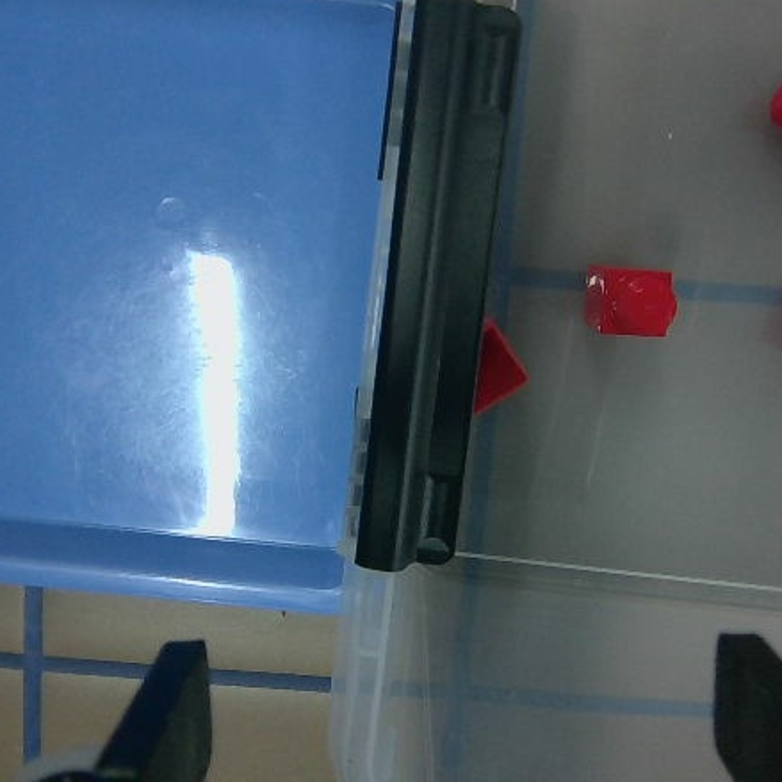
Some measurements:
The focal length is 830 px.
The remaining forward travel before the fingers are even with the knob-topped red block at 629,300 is 0.221 m.
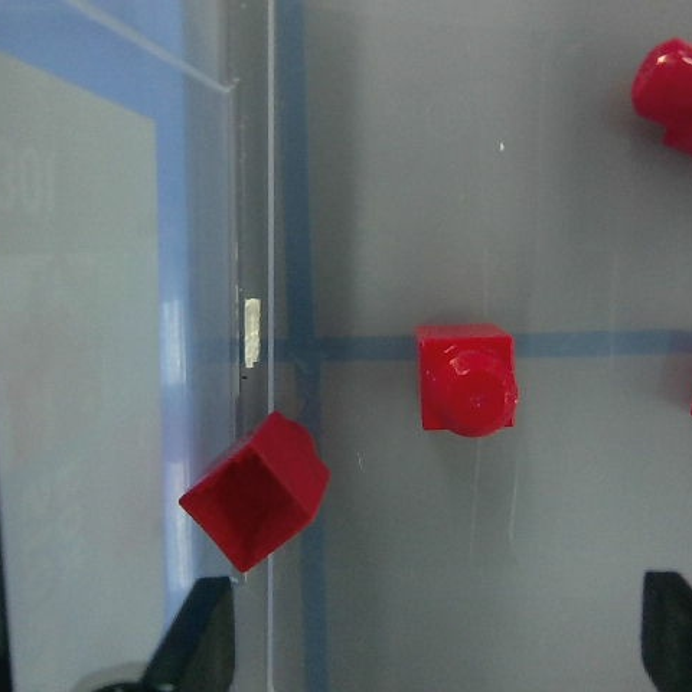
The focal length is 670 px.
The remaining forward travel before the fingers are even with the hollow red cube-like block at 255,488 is 0.053 m.
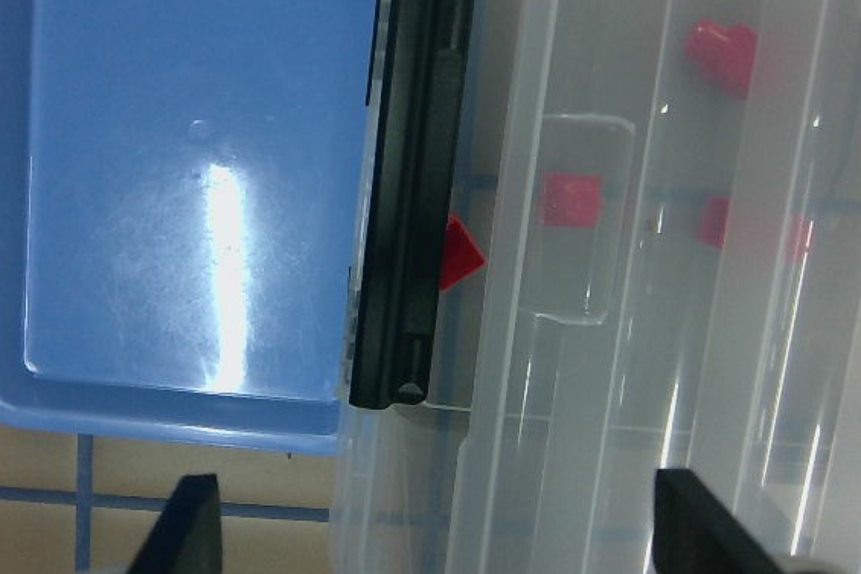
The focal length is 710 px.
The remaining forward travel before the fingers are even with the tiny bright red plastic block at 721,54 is 0.293 m.
